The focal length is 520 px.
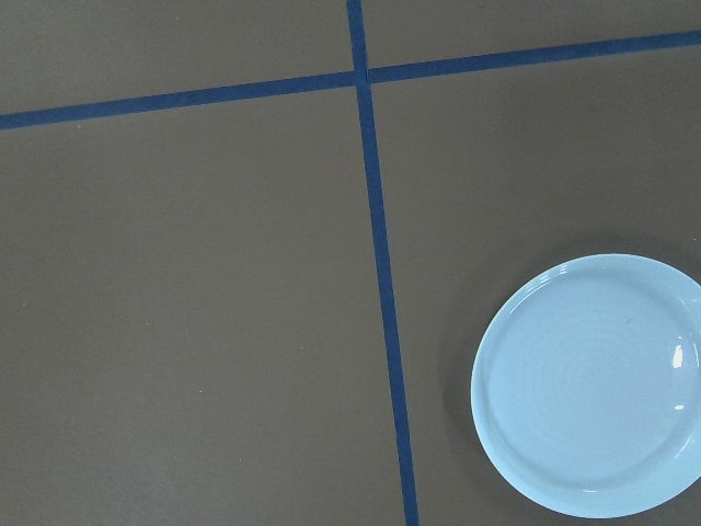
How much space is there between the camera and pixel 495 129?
354 millimetres

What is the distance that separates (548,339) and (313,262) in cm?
17.2

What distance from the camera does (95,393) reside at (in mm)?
372

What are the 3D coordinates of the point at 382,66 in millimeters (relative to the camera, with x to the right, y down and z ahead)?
(22, -141, 351)

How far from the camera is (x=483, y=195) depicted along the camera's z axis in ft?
1.177

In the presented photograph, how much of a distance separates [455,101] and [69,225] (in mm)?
282

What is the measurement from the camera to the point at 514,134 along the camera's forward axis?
35.5 centimetres

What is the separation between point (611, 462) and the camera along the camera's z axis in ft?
1.198

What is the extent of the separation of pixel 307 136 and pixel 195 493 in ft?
0.886

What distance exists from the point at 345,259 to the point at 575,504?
0.237 meters

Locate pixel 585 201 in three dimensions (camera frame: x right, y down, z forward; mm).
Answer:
(164, -50, 359)

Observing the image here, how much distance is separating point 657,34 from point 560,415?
27.0 cm

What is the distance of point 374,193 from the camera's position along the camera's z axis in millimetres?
358

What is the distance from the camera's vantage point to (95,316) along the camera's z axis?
36.8 cm

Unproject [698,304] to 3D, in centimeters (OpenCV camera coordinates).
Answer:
(23.8, 2.1, 35.2)

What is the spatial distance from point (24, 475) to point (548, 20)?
49.2 cm

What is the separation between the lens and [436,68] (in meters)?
0.350

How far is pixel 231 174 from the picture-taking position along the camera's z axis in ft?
1.175
